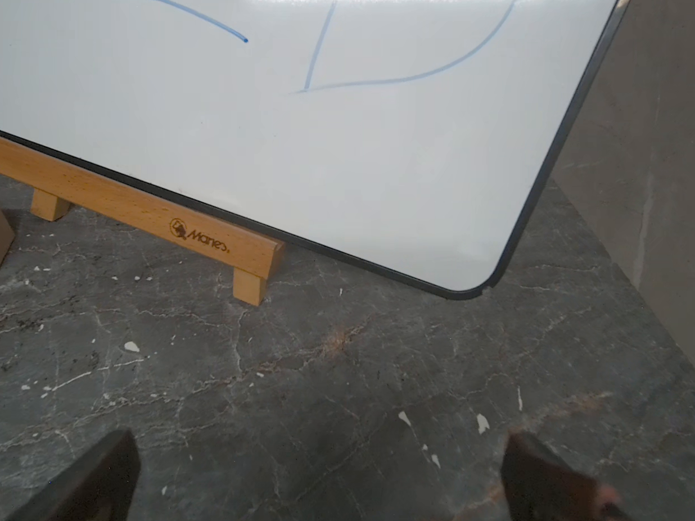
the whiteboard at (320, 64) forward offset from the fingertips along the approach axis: 0.149 metres
